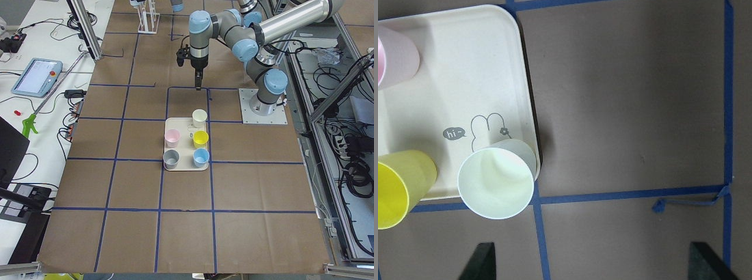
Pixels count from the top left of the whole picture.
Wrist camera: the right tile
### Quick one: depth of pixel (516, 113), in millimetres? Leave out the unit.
379

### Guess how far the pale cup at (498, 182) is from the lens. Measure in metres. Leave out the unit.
0.383

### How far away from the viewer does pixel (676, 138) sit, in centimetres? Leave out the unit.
37.8

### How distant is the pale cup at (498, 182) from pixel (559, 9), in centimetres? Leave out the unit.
21.2

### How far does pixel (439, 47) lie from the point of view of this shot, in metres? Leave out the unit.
0.364

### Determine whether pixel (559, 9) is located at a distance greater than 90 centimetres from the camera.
No

